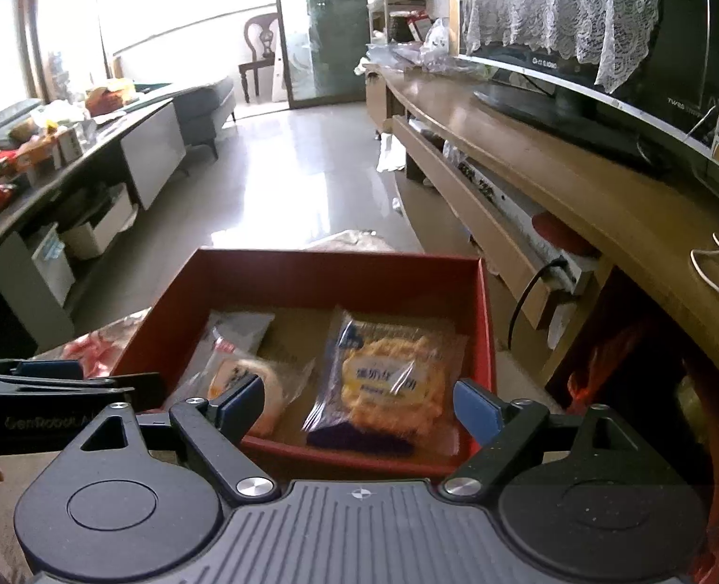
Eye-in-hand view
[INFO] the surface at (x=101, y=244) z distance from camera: 0.754 m.
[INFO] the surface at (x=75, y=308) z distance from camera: 0.620 m.
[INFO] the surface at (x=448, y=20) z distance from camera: 0.802 m.
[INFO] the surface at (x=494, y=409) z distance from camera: 0.096 m.
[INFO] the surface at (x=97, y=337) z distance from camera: 0.341 m.
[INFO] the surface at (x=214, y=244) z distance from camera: 0.999 m.
